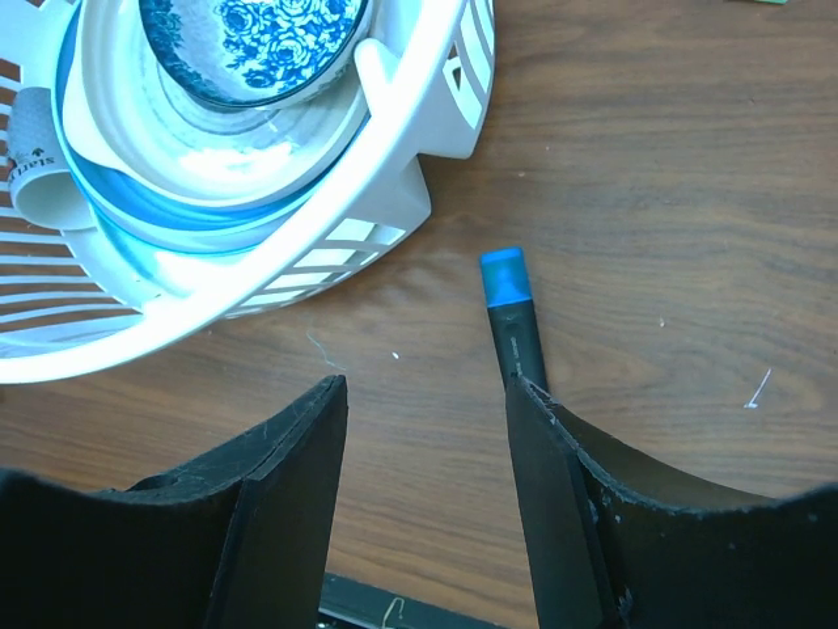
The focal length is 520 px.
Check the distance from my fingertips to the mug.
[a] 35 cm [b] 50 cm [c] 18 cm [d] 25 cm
[a]
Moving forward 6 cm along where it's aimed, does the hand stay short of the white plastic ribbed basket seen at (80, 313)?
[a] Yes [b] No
[a]
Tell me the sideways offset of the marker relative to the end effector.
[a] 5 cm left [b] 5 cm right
[b]
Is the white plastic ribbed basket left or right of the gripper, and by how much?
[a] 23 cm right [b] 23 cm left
[b]
